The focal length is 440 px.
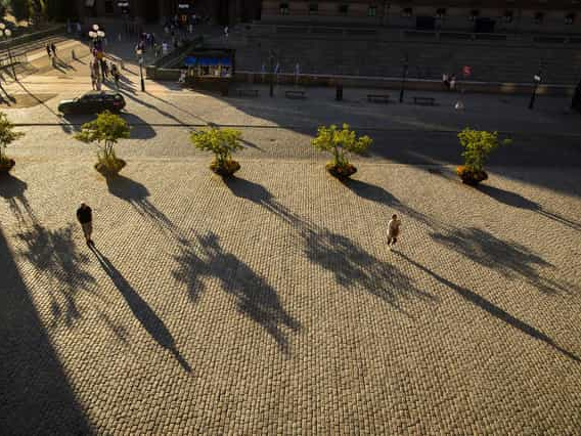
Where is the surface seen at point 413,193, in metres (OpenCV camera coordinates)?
(5.06, -0.99, 18.26)

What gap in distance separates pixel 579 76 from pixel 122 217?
130ft

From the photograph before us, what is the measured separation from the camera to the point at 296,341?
1072cm

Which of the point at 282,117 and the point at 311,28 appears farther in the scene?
the point at 311,28

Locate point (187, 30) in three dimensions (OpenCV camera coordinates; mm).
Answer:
(-12695, -23153, 53937)

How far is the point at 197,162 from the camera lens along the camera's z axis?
20234 millimetres

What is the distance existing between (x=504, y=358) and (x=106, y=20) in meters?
62.3

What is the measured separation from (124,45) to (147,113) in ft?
84.7

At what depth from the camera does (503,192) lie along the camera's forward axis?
18.7 meters

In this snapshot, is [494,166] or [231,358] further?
[494,166]

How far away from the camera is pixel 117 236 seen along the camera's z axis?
47.4ft

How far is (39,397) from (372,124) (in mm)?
22275

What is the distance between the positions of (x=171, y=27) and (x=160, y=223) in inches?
1760

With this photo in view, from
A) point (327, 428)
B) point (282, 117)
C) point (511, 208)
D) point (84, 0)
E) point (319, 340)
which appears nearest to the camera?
point (327, 428)

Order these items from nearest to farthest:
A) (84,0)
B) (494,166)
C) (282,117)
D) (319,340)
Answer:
(319,340) → (494,166) → (282,117) → (84,0)

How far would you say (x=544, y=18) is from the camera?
154ft

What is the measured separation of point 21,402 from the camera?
8777mm

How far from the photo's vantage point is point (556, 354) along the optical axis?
10762 millimetres

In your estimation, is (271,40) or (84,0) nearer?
(271,40)

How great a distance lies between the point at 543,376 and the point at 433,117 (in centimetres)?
2096

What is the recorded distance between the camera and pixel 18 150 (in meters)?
20.7

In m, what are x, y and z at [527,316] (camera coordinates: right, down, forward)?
(6.29, 2.63, 11.92)

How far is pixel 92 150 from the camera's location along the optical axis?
68.4 feet
